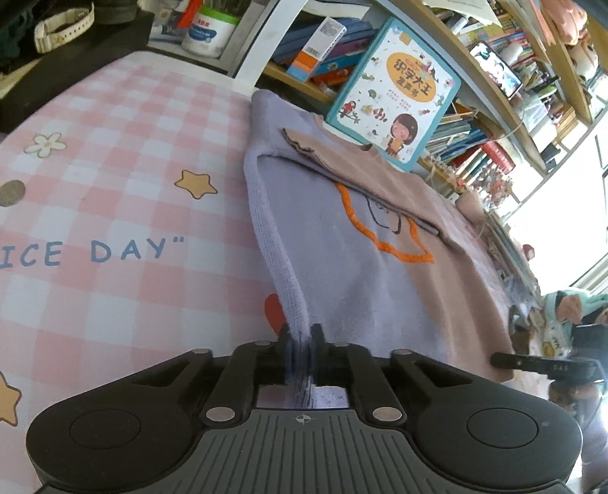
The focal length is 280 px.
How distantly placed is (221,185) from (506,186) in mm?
949

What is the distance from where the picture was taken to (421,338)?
0.706 feet

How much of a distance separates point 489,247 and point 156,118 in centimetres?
78.2

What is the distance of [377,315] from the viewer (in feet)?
0.65

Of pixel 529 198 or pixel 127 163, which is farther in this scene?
pixel 529 198

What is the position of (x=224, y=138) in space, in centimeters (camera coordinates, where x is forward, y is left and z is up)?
(27.5, 8.6, 13.2)

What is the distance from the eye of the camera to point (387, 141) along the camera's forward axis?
562 mm

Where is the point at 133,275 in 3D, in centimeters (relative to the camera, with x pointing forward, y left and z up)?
(13.8, 9.5, -0.8)

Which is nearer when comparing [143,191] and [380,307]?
[143,191]

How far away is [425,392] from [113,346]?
13.2cm

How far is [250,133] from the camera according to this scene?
0.31m

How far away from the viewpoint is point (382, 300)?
215 millimetres

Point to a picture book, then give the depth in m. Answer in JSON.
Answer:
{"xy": [395, 95], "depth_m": 0.503}

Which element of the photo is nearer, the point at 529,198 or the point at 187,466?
the point at 187,466

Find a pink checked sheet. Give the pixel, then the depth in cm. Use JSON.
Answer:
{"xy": [114, 171], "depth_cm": 16.8}

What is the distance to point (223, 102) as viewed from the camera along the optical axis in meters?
0.33

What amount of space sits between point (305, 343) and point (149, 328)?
79 millimetres

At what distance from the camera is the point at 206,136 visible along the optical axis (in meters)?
0.26

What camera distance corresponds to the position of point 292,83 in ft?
1.54
